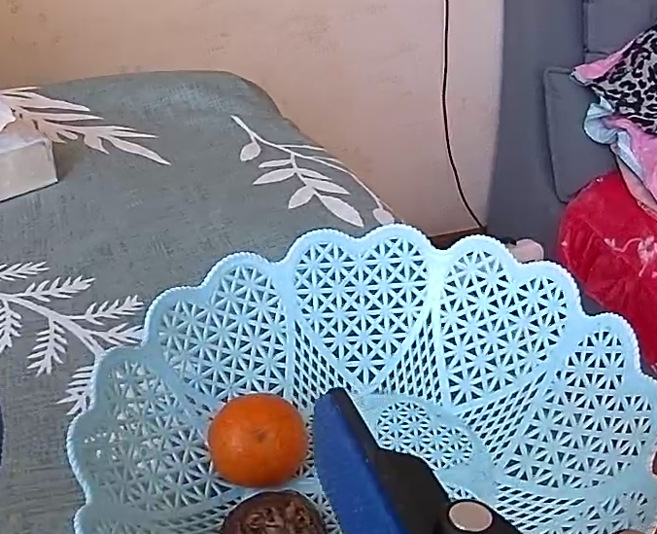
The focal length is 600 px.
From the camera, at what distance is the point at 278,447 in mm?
221

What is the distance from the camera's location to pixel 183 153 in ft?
1.68

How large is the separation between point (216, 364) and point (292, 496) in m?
0.08

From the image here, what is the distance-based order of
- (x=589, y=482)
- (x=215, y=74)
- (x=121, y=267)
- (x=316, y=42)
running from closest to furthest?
(x=589, y=482), (x=121, y=267), (x=215, y=74), (x=316, y=42)

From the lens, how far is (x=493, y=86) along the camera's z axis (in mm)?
1598

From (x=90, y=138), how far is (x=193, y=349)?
1.165 feet

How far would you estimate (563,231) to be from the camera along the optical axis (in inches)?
56.54

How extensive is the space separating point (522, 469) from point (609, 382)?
50 mm

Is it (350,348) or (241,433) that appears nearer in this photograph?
(241,433)

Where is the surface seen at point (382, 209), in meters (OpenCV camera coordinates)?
(0.039, -0.040, 0.428)

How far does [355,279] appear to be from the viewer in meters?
0.30

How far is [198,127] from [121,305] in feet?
0.90

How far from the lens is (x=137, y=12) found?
45.12 inches

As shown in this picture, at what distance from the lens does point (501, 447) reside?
245 millimetres

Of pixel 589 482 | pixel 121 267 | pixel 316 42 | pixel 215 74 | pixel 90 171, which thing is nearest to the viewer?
pixel 589 482

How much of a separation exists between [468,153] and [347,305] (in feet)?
4.85

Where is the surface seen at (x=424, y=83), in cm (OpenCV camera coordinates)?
(26.9, -46.8, 151.2)

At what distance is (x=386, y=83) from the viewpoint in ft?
4.81

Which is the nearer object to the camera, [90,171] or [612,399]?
[612,399]

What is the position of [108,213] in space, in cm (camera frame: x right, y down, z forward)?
(-16.0, -4.0, 41.7)

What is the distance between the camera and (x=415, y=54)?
1.46 metres

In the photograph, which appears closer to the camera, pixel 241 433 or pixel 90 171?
pixel 241 433

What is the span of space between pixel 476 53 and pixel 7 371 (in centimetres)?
151.9
